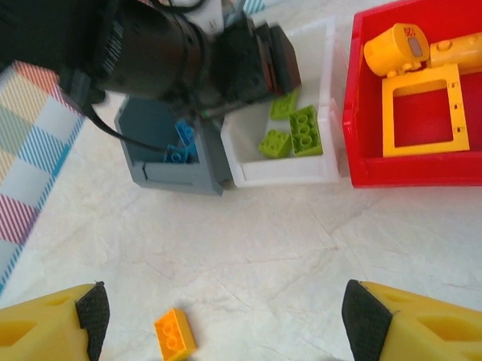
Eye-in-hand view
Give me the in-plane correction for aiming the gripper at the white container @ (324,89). 4 inches right; 1 inch up
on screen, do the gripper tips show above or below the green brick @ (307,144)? Below
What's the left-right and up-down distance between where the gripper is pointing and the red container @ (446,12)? 8 inches right; 3 inches up
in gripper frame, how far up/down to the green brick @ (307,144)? 2 inches down
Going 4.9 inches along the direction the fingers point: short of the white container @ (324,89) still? Yes
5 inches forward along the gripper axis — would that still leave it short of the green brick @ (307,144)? Yes
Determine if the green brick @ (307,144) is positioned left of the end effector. No
